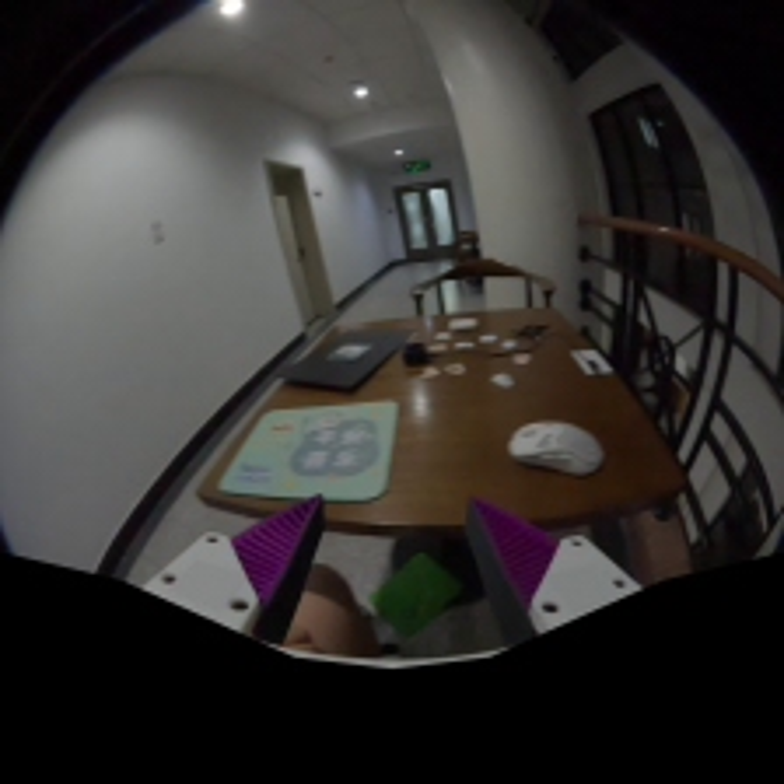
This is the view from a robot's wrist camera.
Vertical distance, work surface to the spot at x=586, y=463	0.019 m.
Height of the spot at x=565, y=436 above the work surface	0.038 m.
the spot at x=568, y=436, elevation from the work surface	0.037 m.
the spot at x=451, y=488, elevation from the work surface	0.000 m.
